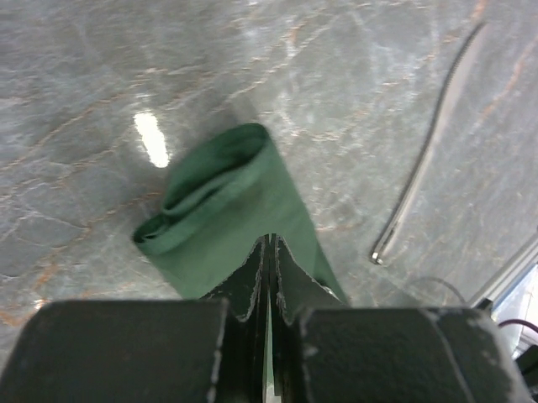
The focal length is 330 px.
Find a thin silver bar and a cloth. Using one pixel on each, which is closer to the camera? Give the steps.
Thin silver bar: pixel (462, 67), depth ≈ 27.7 cm
Cloth: pixel (230, 195), depth ≈ 15.9 cm
Comparison: 15.9 < 27.7
Closer to the camera: cloth
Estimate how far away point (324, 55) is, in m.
0.19
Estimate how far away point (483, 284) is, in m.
0.48
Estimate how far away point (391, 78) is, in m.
0.23
